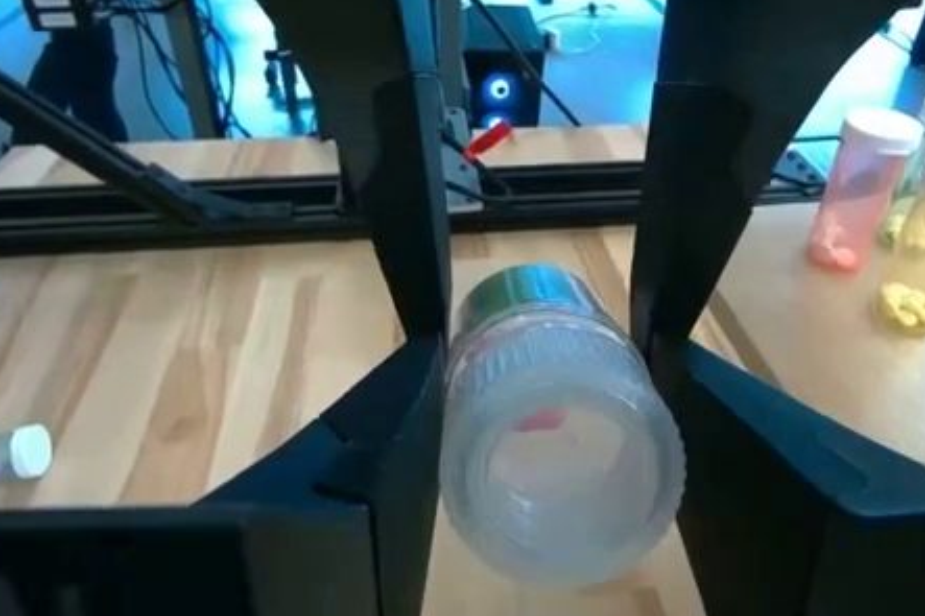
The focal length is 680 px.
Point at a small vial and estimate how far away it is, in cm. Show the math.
Location: (882, 132)
Edges: (836, 270), (889, 111)
Span in the image = sqrt((889 - 836)^2 + (270 - 111)^2) = 168 px
Actual span: about 6.3 cm
Distance from the camera = focal length * actual span / span in the image = 680 * 6.3 / 168 = 25.5 cm
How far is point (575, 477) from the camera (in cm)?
8.4
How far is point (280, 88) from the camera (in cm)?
271.4
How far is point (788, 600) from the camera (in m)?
0.066
